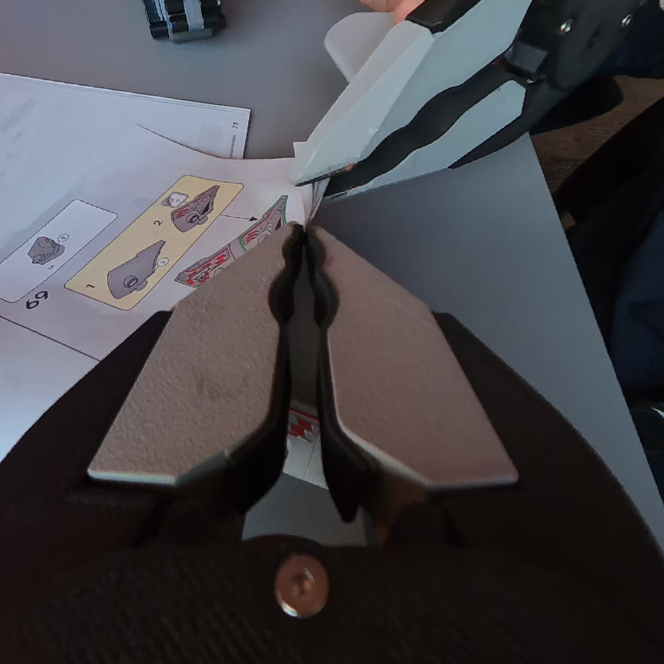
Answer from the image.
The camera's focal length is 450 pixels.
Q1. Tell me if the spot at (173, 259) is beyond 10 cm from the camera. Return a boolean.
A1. True

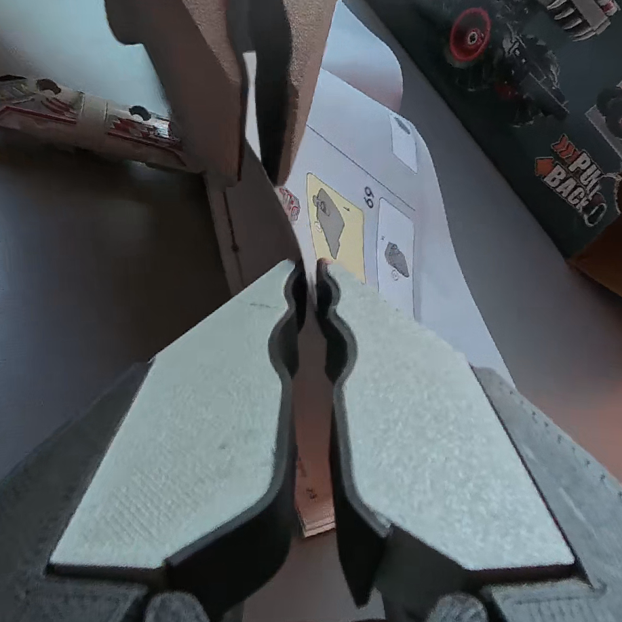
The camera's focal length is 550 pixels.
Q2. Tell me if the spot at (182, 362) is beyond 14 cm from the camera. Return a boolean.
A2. False

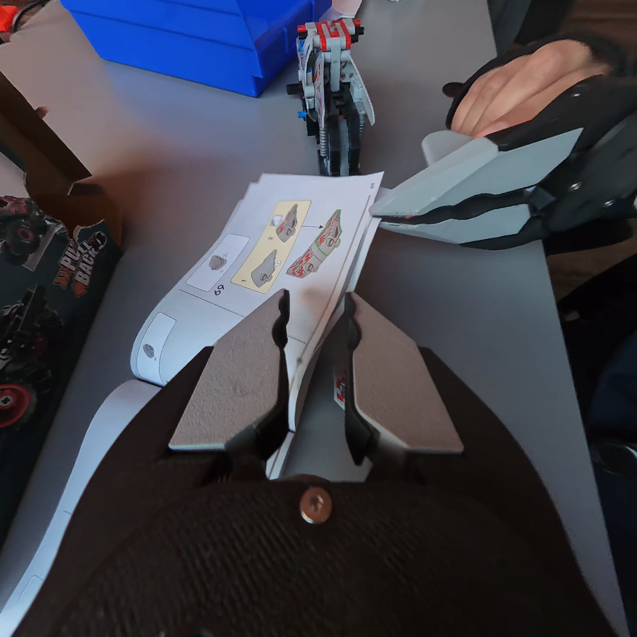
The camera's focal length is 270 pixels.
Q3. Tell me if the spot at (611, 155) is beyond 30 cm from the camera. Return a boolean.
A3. False

